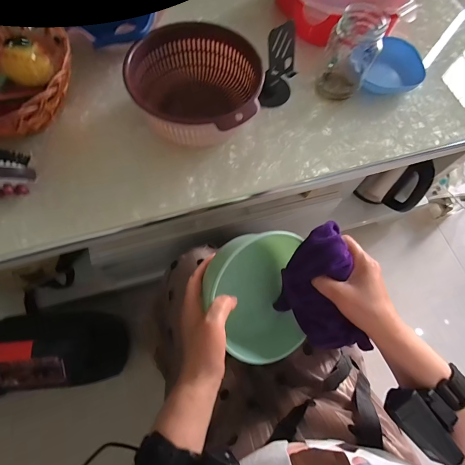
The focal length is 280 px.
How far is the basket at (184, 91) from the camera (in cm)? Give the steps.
Endpoints: (123, 81), (263, 81)
Real size ≈ 22.4 cm
Size in pixels = 263 - 123 = 140 px
Distance from the camera = focal length × real size / size in pixels = 280 × 22.4 / 140 = 44.8 cm
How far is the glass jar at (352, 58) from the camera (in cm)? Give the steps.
Endpoints: (372, 6), (330, 100)
Real size ≈ 17.5 cm
Size in pixels = √((372 - 330)² + (100 - 6)²) = 103 px
Distance from the camera = focal length × real size / size in pixels = 280 × 17.5 / 103 = 47.6 cm
